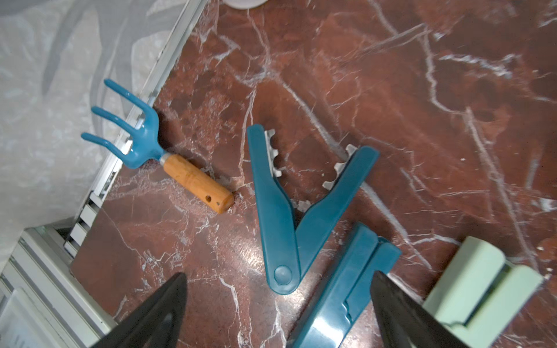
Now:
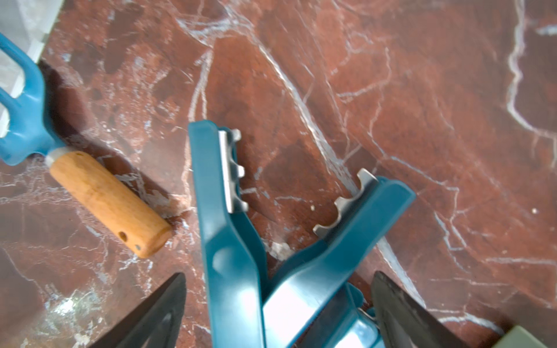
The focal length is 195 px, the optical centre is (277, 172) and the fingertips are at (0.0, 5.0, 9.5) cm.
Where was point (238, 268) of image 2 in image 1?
[279, 208]
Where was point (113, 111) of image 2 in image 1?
[196, 130]
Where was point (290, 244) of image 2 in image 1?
[310, 200]
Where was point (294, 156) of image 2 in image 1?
[308, 144]
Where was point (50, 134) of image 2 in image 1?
[160, 146]
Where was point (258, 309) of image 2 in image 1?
[292, 235]
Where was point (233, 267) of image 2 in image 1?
[276, 208]
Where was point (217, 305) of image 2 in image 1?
[267, 234]
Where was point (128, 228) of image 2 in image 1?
[211, 193]
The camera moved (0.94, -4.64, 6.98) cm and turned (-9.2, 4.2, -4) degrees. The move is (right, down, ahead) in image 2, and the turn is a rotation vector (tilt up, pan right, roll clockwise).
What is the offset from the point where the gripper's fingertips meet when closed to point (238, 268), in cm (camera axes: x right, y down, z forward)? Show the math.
Same point in image 1: (279, 208)
Lens distortion: small
With the camera's turn undone = (279, 208) rotated by (9.2, -4.2, 4) degrees = (263, 176)
Disparity in y = 176 - 268 = -92 px
Pixels from centre = 176 - 172 = 4 px
Depth = (focal length * move down - pixels from centre * move ahead) / disparity = (195 * (-4.64) - 4 * 6.98) / (-92) = (-904.8 - 27.92) / (-92) = -932.72 / (-92) = 10.1 cm
Right of the camera ≈ -2.0 cm
Down from the camera ≈ 4.6 cm
From the fingertips = (right, down, depth) - fingertips = (-2.0, 4.6, 10.1) - (0.0, 5.0, 9.5) = (-2.0, -0.4, 0.6) cm
Would closing now pinch that exact spot? maybe
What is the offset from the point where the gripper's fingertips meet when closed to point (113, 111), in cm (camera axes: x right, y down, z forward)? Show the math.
Same point in image 1: (196, 130)
Lens distortion: small
With the camera's turn undone = (196, 130) rotated by (9.2, -4.2, 4) degrees = (178, 87)
Disparity in x = 178 - 113 = 65 px
Pixels from centre = 178 - 277 = -99 px
Depth = (focal length * move right - pixels from centre * move ahead) / disparity = (195 * 0.94 - (-99) * 6.98) / 65 = (183.3 - (-691.02)) / 65 = 874.32 / 65 = 13.5 cm
Right of the camera ≈ -11.4 cm
Down from the camera ≈ -4.0 cm
From the fingertips = (right, down, depth) - fingertips = (-11.4, -4.0, 13.5) - (0.0, 5.0, 9.5) = (-11.4, -9.0, 4.0) cm
Would closing now pinch that exact spot? no
